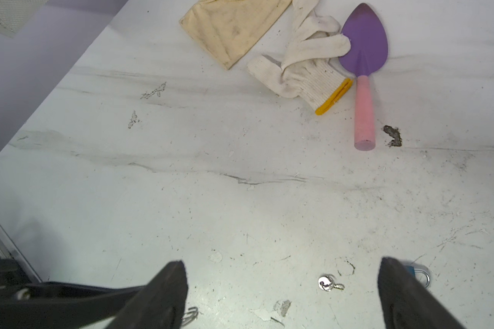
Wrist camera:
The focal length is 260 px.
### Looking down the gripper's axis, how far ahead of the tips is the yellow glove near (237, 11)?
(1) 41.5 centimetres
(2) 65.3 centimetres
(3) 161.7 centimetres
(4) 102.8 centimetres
(1) 41.5 centimetres

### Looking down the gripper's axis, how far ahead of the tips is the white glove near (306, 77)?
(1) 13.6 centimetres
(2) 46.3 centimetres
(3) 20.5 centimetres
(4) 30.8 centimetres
(4) 30.8 centimetres

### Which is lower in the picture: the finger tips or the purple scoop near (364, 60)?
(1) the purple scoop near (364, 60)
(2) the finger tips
(2) the finger tips

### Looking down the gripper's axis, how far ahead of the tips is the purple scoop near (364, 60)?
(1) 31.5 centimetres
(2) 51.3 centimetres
(1) 31.5 centimetres

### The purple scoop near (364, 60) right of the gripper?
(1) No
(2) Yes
(2) Yes

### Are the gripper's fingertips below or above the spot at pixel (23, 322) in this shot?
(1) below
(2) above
(2) above

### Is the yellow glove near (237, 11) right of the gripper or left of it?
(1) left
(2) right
(1) left

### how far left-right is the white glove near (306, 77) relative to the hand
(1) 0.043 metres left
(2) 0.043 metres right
(2) 0.043 metres right

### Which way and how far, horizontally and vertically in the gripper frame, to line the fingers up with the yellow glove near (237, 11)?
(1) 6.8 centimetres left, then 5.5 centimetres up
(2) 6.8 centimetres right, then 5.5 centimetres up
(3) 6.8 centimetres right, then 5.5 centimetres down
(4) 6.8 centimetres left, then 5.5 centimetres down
(1) 6.8 centimetres left, then 5.5 centimetres up

